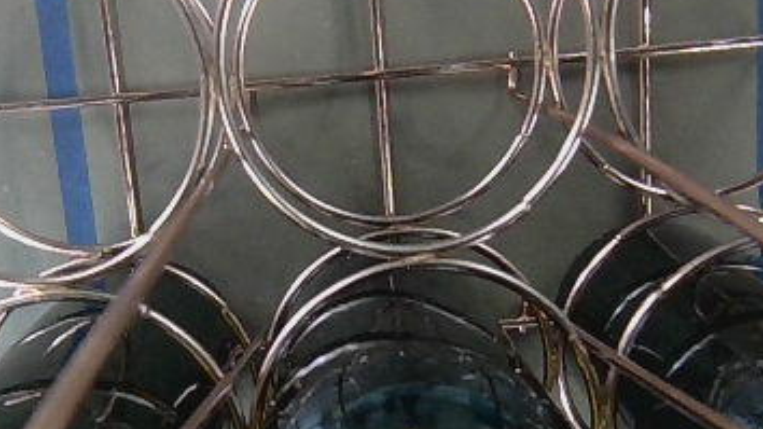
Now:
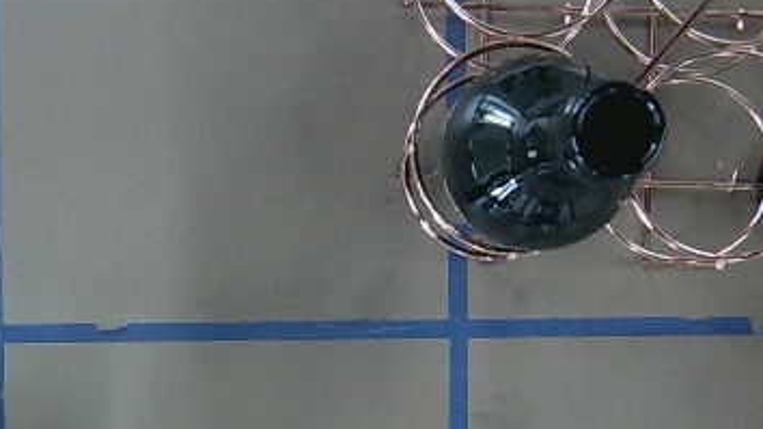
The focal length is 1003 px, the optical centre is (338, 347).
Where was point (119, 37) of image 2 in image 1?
out of view
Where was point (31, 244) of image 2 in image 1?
out of view
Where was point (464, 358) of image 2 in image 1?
out of view
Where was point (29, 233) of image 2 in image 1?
out of view
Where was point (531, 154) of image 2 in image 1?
out of view
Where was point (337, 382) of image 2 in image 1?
out of view
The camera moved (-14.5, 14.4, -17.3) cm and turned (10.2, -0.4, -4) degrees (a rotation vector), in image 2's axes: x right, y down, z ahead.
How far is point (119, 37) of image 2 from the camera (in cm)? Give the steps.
Match in image 1: out of view, so can't triangulate
Depth ≈ 52.0 cm
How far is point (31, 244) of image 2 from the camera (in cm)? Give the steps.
Match in image 1: out of view, so can't triangulate
Depth ≈ 52.6 cm
